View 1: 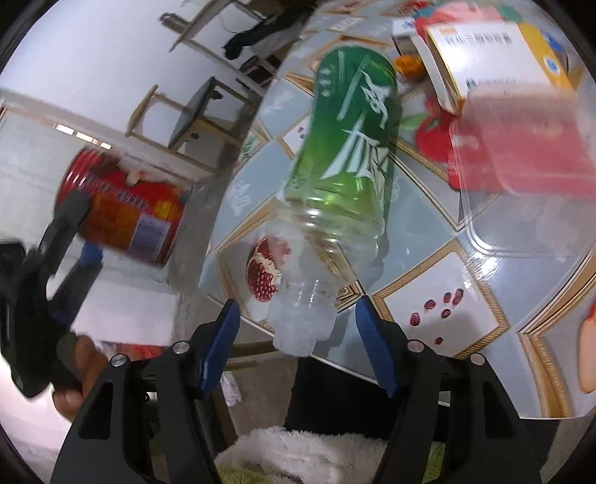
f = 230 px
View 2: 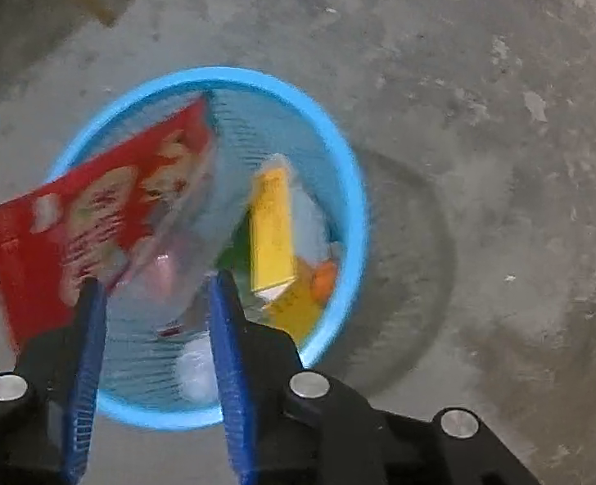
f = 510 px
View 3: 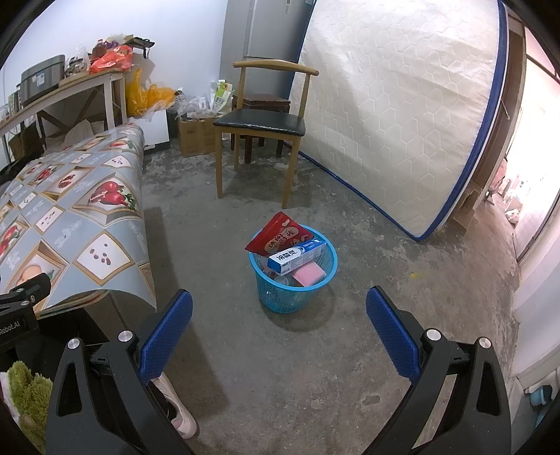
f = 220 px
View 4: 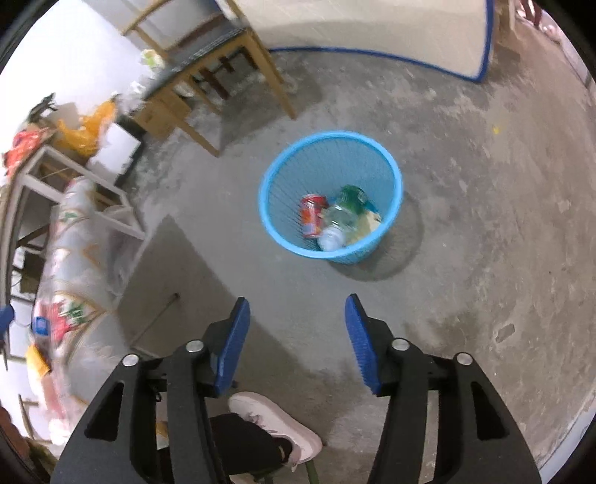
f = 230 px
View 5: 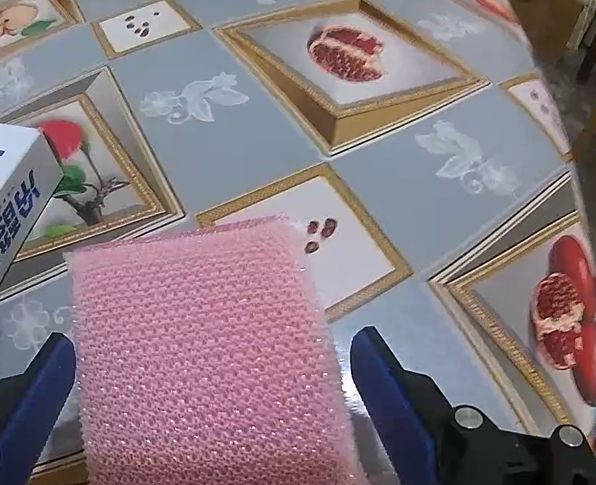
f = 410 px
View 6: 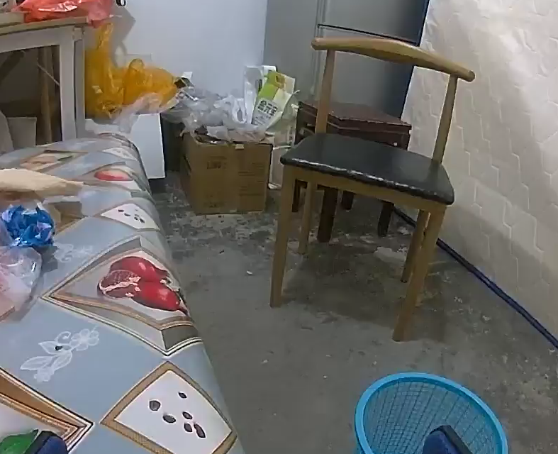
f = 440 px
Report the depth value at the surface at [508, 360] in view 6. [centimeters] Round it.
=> 107
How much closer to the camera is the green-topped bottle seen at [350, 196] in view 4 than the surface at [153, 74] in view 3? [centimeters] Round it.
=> 94
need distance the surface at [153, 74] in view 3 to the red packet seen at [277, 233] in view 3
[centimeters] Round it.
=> 212
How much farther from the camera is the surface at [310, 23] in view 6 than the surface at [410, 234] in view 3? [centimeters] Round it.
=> 68
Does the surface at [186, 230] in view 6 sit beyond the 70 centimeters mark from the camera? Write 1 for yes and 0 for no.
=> 1
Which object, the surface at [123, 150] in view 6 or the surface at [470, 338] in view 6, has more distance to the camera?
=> surface at [470, 338] in view 6
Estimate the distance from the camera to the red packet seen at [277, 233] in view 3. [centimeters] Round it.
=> 57
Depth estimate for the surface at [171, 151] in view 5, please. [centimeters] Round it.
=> 19
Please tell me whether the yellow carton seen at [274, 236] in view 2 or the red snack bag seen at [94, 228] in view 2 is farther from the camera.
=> yellow carton
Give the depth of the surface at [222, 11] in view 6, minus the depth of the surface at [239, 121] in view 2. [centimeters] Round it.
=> 173
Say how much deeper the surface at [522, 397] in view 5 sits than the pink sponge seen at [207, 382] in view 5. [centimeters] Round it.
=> 3
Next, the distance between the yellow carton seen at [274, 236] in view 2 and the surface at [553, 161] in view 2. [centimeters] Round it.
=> 32
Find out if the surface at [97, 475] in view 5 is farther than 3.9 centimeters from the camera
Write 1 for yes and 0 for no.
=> 1
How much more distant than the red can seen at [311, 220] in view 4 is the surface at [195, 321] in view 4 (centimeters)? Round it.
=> 18
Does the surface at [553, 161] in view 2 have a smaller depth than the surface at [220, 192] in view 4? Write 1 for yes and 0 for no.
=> 1
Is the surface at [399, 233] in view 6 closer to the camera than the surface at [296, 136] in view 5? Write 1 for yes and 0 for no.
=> 0
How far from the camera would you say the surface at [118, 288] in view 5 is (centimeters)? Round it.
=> 12
